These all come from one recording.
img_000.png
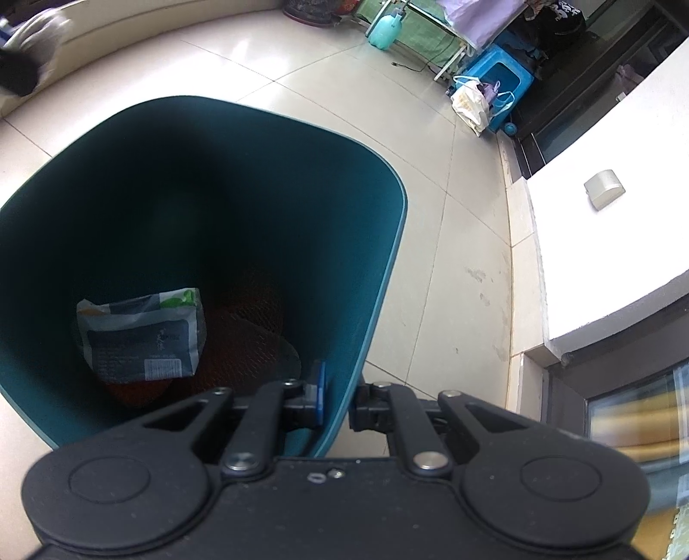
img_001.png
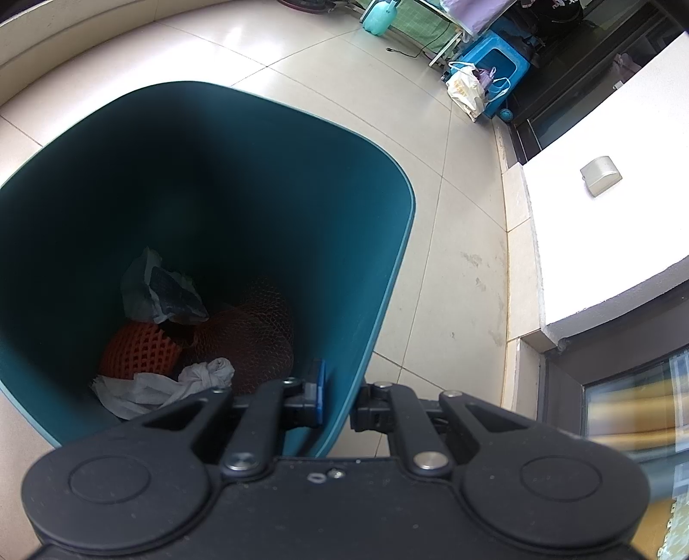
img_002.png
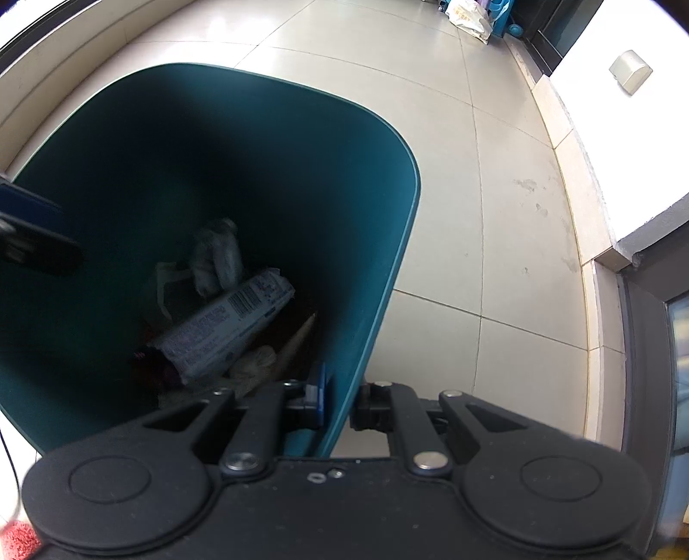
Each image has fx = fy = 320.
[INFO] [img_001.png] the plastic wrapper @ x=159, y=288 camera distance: 28.6 centimetres.
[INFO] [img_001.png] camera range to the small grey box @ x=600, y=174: 55.6 centimetres.
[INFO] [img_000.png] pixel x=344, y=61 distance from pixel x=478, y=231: 82.4 centimetres.
